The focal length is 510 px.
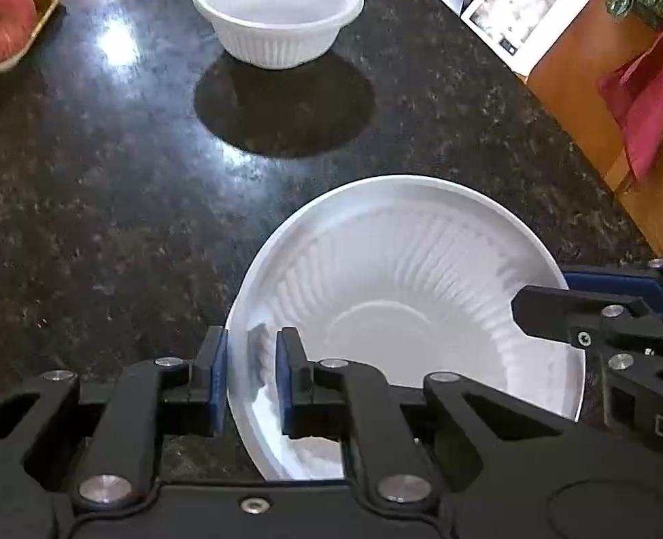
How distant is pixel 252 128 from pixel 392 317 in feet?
0.667

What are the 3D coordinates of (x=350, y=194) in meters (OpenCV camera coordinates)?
(0.007, -0.026, 0.178)

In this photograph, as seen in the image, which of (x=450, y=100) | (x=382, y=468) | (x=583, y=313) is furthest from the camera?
(x=450, y=100)

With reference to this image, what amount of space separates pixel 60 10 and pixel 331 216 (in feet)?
1.409

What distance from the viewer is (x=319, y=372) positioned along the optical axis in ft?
0.366

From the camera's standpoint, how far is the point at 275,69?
15.10 inches

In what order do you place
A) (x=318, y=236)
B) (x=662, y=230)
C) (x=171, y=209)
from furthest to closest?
1. (x=662, y=230)
2. (x=171, y=209)
3. (x=318, y=236)

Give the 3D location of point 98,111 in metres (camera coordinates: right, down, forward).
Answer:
(-0.175, -0.118, 0.341)

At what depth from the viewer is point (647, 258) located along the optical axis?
1.079 feet

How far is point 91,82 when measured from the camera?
1.177 feet

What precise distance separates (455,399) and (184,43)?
400 millimetres

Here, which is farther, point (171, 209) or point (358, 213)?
point (171, 209)

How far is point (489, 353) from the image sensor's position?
19.5 cm

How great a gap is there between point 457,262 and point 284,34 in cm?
21.8

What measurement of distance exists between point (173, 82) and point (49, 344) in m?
0.226

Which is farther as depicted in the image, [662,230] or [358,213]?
[662,230]

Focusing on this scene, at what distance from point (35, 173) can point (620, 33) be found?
160.2cm

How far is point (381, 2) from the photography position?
1.501 feet

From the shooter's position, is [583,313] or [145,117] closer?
[583,313]

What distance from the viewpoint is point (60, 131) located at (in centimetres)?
32.8

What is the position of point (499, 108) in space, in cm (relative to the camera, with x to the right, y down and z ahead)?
(14.2, -12.8, 38.9)

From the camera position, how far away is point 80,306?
263mm

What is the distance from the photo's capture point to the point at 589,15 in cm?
133.7
